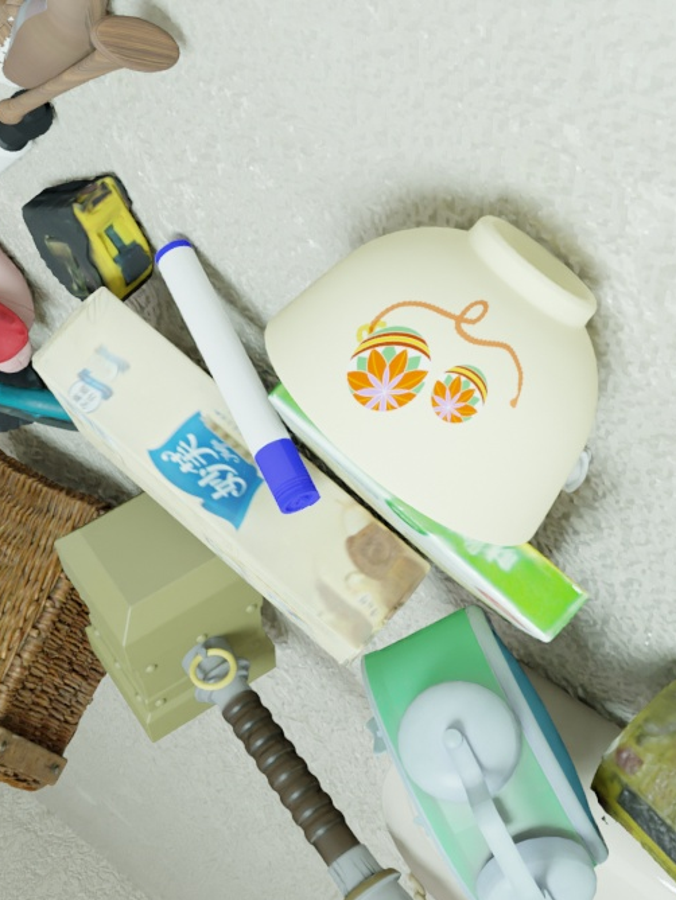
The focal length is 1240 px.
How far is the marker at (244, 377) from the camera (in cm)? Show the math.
Edges: (168, 240), (303, 510)
Actual span across the line of sight: about 13.6 cm
Span in pixels = sqrt((303 - 168)^2 + (510 - 240)^2) = 302 px
Depth = focal length * actual span / span in pixels = 1240 * 13.6 / 302 = 55.8 cm
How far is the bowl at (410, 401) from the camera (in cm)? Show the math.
Edges: (286, 304), (540, 527)
Actual span across the line of sight: about 11.4 cm
Span in pixels = sqrt((540 - 286)^2 + (527 - 304)^2) = 338 px
Depth = focal length * actual span / span in pixels = 1240 * 11.4 / 338 = 41.8 cm
